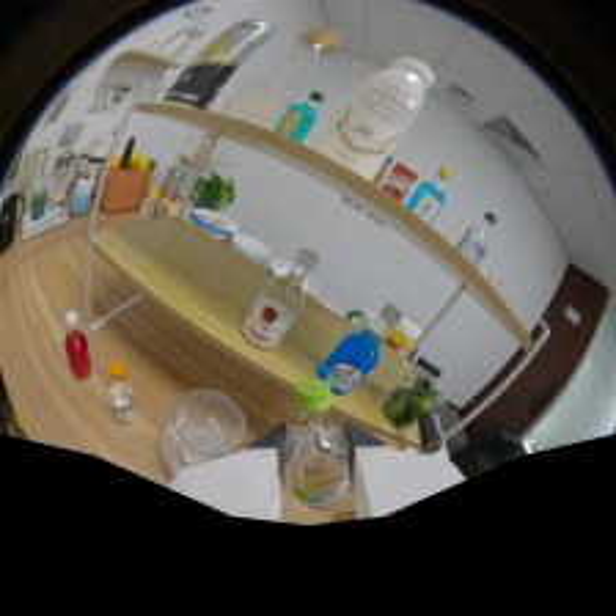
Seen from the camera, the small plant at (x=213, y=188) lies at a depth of 120 cm.
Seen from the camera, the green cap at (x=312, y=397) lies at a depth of 9 cm.
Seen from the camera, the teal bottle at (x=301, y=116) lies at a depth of 22 cm.
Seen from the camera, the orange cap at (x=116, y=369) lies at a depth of 17 cm.
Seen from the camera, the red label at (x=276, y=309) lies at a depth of 20 cm.
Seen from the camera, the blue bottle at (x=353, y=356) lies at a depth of 21 cm.
